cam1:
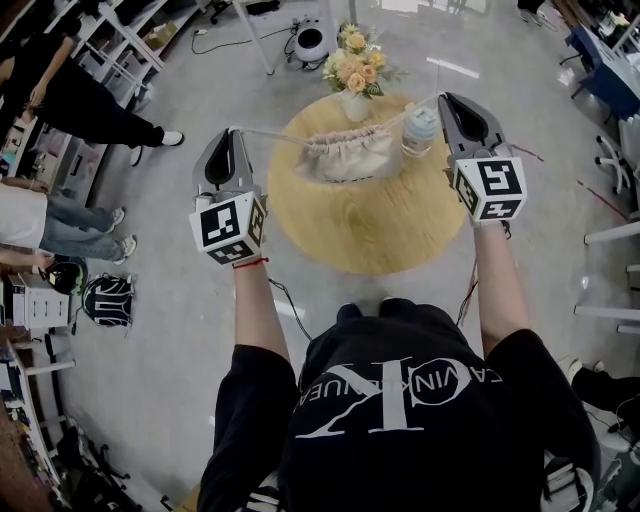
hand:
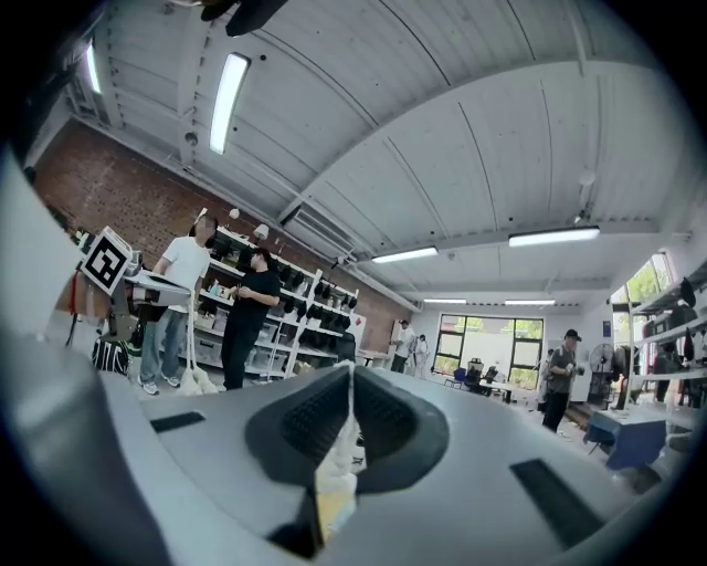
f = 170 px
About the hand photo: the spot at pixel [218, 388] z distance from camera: 1.5 m
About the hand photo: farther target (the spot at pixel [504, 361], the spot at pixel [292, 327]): the spot at pixel [504, 361]
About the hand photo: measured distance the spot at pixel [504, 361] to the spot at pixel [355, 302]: 4.4 m
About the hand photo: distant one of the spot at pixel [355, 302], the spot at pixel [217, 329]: the spot at pixel [355, 302]
